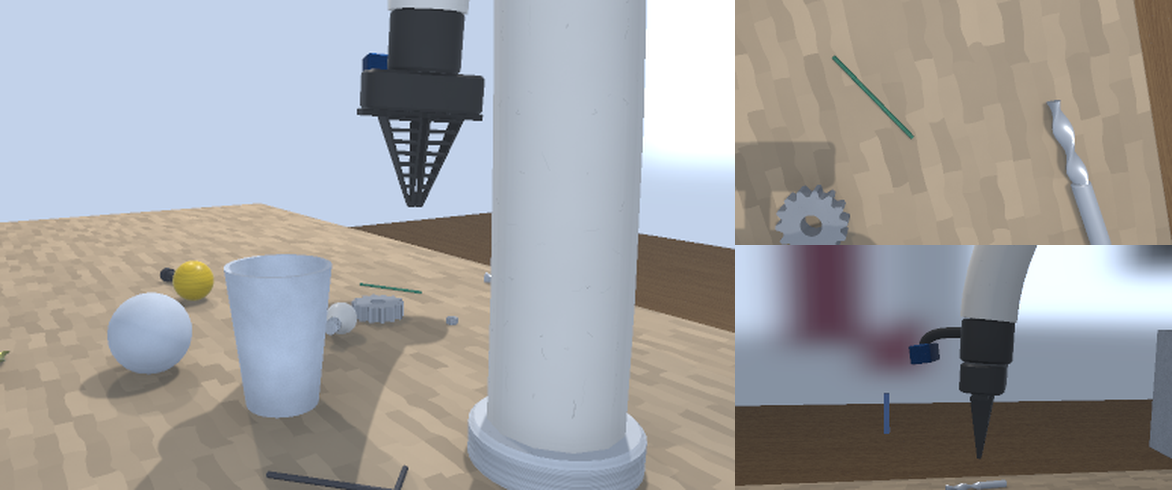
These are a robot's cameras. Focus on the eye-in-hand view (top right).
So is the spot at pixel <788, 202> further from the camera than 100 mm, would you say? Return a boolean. true
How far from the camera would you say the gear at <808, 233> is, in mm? 197 mm
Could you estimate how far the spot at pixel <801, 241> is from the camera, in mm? 193 mm
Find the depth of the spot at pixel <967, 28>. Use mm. 212 mm
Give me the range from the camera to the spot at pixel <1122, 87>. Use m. 0.236 m
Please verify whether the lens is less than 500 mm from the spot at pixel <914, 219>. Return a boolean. true
